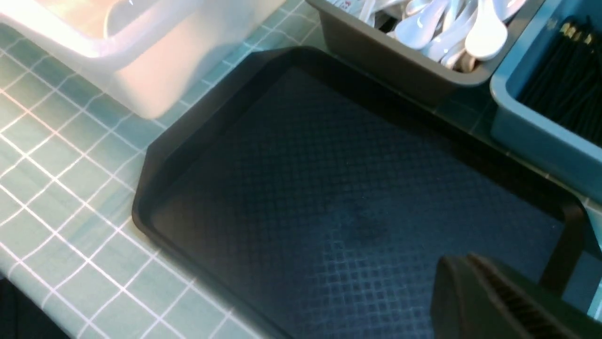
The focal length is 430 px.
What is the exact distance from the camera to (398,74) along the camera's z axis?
491mm

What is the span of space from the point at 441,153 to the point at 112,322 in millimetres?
379

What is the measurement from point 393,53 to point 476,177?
16.4 centimetres

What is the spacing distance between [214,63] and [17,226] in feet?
0.906

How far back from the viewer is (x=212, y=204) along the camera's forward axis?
0.447m

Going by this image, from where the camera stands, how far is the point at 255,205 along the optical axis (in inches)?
17.64

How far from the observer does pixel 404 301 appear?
1.337ft

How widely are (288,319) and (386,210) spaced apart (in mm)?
150

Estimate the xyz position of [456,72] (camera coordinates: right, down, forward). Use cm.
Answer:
(14.8, -10.5, 43.1)

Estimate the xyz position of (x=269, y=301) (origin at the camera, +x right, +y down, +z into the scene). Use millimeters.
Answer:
(-38, 117, 403)

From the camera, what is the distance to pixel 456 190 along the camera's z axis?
46.5cm

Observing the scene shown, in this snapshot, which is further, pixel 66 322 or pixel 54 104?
pixel 54 104

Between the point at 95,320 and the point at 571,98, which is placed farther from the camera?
the point at 571,98

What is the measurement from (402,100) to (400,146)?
0.061 m

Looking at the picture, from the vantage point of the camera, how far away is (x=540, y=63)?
1.755 feet

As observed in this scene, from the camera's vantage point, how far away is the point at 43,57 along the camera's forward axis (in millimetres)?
531

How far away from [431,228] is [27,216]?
0.413 meters

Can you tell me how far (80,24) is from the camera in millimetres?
554

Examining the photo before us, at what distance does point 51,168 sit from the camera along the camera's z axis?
0.461 meters

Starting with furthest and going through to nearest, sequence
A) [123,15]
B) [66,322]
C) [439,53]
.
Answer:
[123,15]
[439,53]
[66,322]

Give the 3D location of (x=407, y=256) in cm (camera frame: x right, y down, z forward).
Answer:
(9.9, 8.0, 42.9)

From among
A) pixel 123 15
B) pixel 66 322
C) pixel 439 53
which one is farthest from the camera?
pixel 123 15

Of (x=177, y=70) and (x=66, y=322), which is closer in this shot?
(x=66, y=322)
